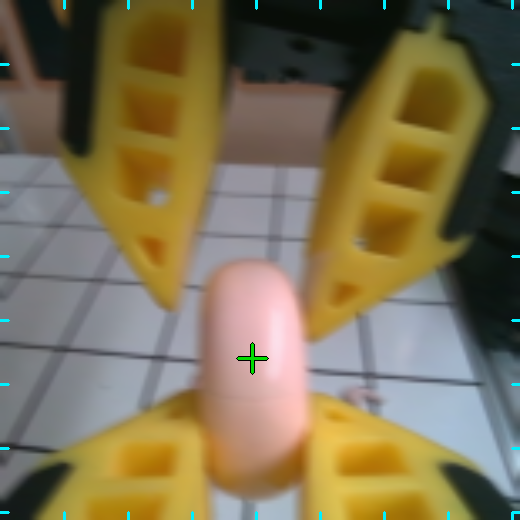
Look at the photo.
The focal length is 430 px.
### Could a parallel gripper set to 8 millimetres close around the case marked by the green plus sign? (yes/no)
No.

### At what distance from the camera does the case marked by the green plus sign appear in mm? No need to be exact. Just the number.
73

